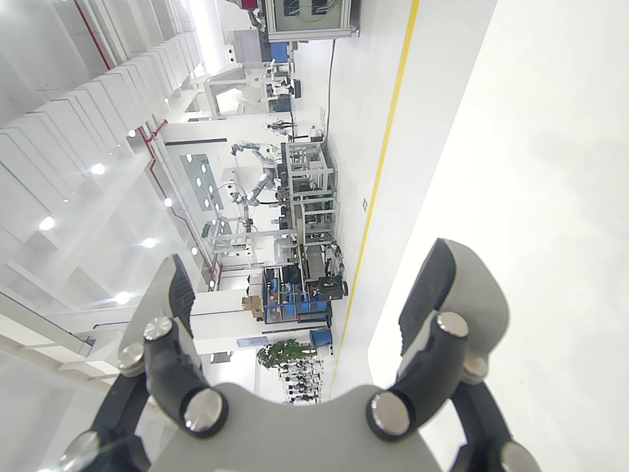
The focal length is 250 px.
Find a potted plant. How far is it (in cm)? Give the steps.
Location: (279, 353)
Endpoints: (258, 360), (303, 345)
Span in the image = √((303 - 258)² + (360 - 345)²) = 47 px
Physical span ≈ 114.8 cm
Depth = focal length · physical span / span in the image = 250 · 114.8 / 47 = 610.6 cm
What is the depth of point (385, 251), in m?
2.401
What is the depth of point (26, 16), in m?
2.612
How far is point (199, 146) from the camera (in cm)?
626.4
